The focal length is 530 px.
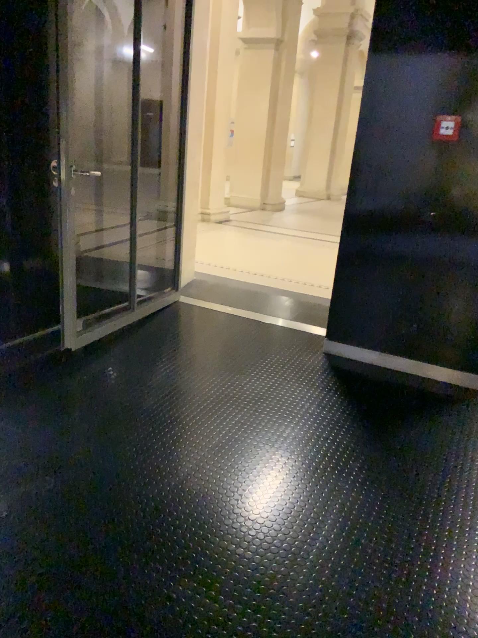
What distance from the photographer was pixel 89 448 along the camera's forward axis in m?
2.43

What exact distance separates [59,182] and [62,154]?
147mm

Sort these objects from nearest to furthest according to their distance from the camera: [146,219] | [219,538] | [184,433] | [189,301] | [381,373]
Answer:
1. [219,538]
2. [184,433]
3. [381,373]
4. [146,219]
5. [189,301]

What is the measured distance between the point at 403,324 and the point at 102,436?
6.32ft

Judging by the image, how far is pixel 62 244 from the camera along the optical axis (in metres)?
2.99

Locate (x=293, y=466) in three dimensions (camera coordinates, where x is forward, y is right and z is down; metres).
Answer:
(2.40, 0.25, 0.70)

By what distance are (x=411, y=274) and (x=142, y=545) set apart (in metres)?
2.19

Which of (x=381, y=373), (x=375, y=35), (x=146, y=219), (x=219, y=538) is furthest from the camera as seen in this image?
(x=146, y=219)

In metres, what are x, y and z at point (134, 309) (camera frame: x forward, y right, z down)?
(3.76, -0.74, -0.02)

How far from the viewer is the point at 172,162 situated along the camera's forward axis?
3.97 m

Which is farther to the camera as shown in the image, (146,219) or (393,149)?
(146,219)

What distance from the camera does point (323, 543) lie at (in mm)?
1958

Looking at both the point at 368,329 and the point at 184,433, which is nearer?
the point at 184,433

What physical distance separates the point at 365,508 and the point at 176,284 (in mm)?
2636

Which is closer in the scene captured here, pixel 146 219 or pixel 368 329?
pixel 368 329

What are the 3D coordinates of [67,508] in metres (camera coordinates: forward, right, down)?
(2.06, -0.66, 0.76)

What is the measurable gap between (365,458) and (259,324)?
1686 mm

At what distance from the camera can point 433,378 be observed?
10.5 feet

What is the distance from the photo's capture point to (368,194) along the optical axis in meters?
3.22

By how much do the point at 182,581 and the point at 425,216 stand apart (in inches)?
92.5

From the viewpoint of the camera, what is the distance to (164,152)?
12.7 feet

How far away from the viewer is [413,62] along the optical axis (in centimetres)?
294

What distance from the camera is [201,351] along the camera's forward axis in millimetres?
3473
